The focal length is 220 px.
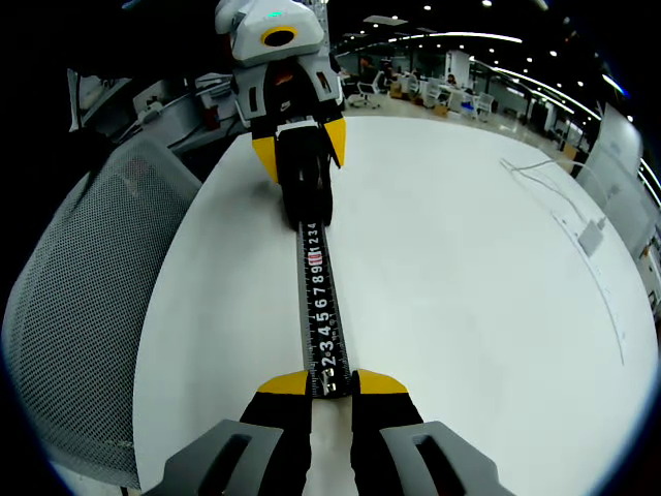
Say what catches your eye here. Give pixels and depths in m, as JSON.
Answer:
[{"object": "blade", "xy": [318, 300], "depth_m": 0.149}]

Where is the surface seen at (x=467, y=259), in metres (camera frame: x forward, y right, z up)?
(0.173, 0.124, 0.003)

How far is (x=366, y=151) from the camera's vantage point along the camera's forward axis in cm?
31.3

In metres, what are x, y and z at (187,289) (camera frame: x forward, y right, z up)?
(0.174, -0.138, -0.025)

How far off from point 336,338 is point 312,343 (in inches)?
0.59

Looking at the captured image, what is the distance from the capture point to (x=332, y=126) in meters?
0.175

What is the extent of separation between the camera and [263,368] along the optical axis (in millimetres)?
130

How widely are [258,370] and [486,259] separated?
0.215 m

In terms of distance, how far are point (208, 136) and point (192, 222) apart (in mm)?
916

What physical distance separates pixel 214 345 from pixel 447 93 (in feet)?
16.160

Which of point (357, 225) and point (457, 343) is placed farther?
point (357, 225)

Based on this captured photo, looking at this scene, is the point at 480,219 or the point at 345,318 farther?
the point at 480,219

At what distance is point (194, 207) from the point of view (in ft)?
0.866

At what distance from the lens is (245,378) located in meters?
0.126

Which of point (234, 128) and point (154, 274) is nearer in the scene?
point (154, 274)

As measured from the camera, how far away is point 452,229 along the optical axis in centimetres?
19.7

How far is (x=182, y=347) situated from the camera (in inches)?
5.43

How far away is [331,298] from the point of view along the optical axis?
151 millimetres
